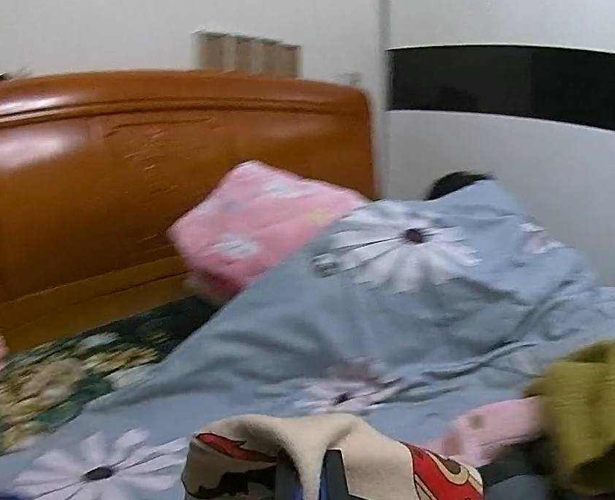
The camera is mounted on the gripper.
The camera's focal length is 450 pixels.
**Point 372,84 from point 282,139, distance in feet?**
It comes to 2.4 feet.

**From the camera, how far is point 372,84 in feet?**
Somewhere near 6.2 feet.

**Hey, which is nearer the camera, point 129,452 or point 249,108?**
I'd say point 129,452.

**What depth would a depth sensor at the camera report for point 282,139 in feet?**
Estimated at 4.5 feet.

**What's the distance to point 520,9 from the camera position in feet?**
Its depth is about 4.7 feet.

